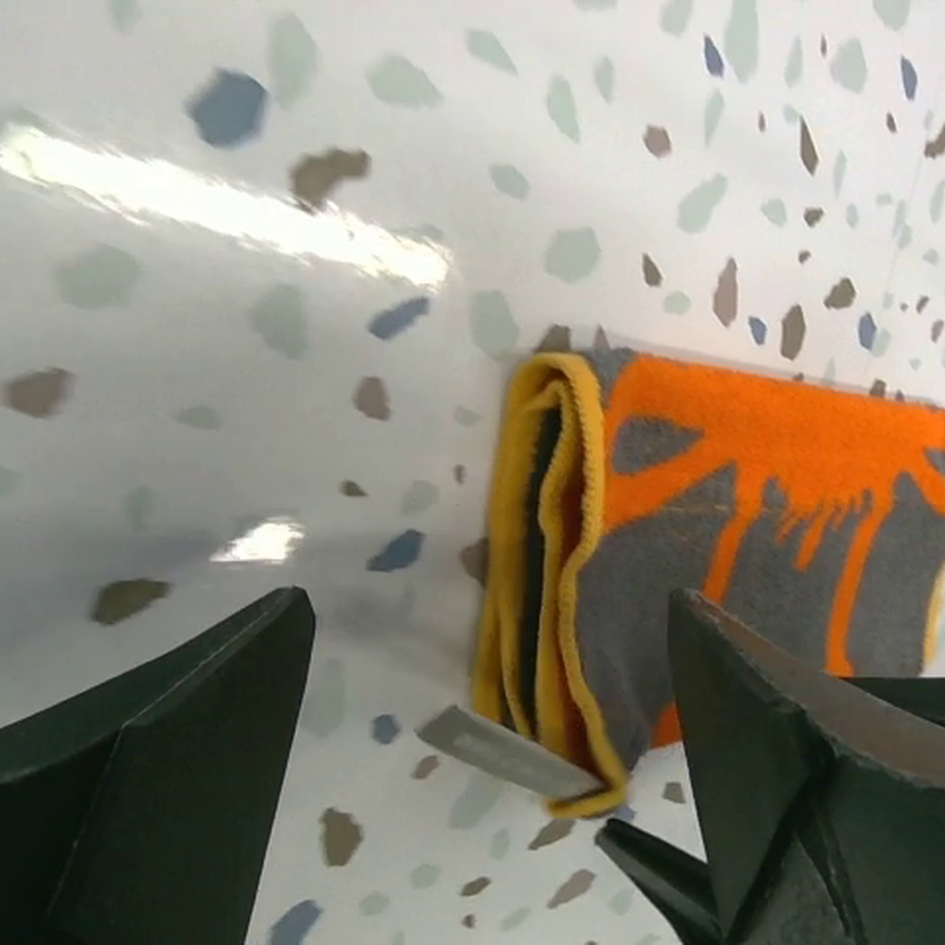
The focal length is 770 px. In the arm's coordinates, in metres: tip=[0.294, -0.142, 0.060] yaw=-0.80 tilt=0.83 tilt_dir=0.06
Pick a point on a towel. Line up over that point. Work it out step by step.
Towel: at (816, 506)
Where the gripper would land: (373, 538)
Gap right in the image ≈ 0.164 m
Gap up in the image ≈ -0.016 m, after correcting for the viewing angle (in raw pixels, the point is above the landing spot)
Image right, in the arm's axes = (cos(yaw), sin(yaw)) = (cos(-0.80), sin(-0.80)) = (0.697, -0.717)
Image up, in the arm's axes = (-sin(yaw), cos(yaw)) = (0.717, 0.697)
Move = gap right × image right + gap up × image up = 0.164 × (0.697, -0.717) + (-0.016) × (0.717, 0.697) = (0.103, -0.129) m
Target = tip + move = (0.294, -0.142) + (0.103, -0.129) = (0.397, -0.271) m
Distance to move = √(0.103² + (-0.129)²) = 0.165 m
Already lined up (within 0.02 m)? 0.165 ≥ 0.02, so no
